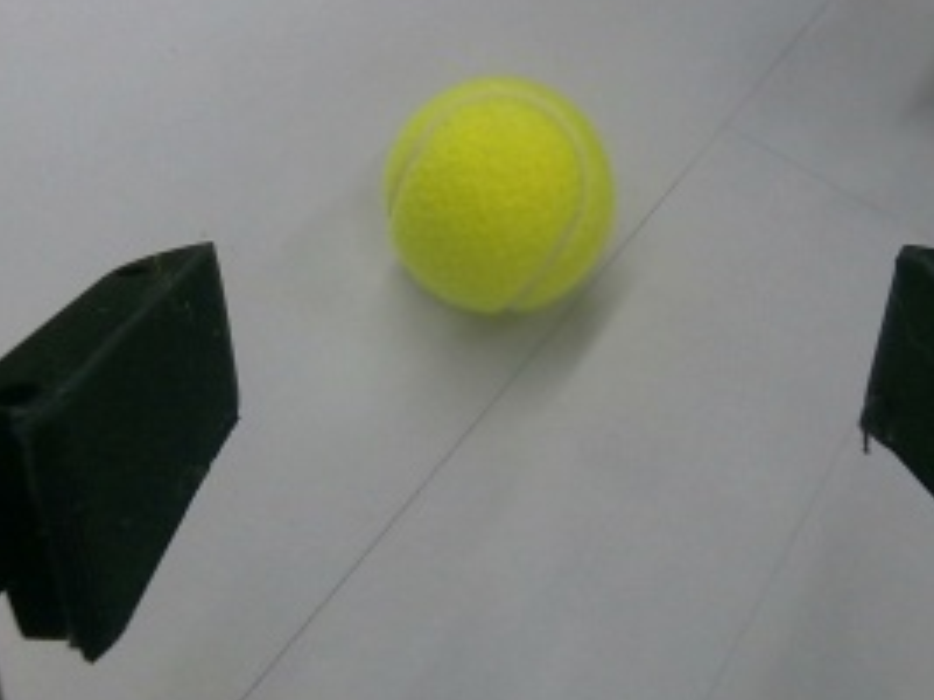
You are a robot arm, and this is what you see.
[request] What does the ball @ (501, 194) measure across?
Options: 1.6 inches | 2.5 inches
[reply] 2.5 inches
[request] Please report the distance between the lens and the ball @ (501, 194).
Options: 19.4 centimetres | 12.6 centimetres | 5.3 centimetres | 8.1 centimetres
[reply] 19.4 centimetres
